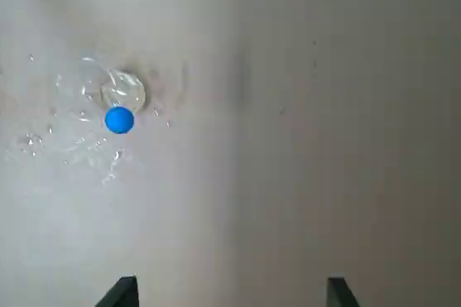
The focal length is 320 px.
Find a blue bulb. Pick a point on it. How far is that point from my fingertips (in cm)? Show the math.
Where the fingertips would meet: at (235, 280), depth ≈ 15.6 cm
Blue bulb: at (120, 117), depth ≈ 38.8 cm
Ahead = object depth − fingertip depth = 38.8 − 15.6 = 23.2 cm
Right of the fingertips ≈ -15.2 cm
Down from the fingertips ≈ -11.6 cm
Distance = √(ahead² + right² + down²) = √(23.2² + (-15.2)² + (-11.6)²) = 30.1 cm
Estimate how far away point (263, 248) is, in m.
0.614
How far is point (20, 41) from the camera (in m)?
0.580
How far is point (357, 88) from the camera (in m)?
0.562
